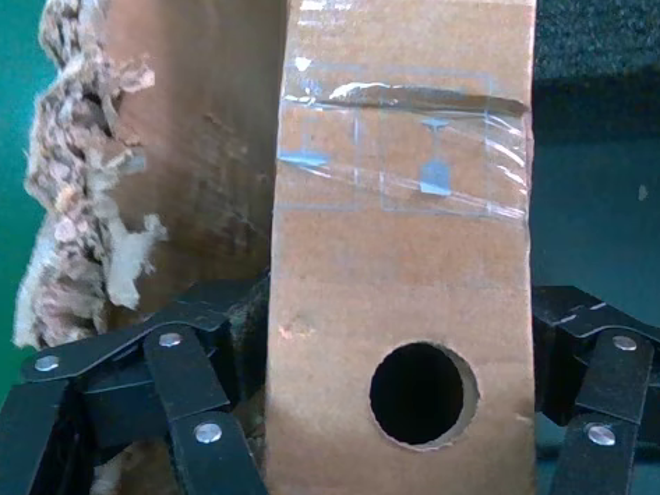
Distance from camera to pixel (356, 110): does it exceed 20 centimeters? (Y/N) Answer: N.
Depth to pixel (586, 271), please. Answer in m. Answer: 0.287 meters.
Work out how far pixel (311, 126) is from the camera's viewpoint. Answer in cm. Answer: 12.5 centimeters.
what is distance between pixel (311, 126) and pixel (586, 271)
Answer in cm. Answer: 20.8 centimeters.
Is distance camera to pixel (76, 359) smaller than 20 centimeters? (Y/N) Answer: Y.
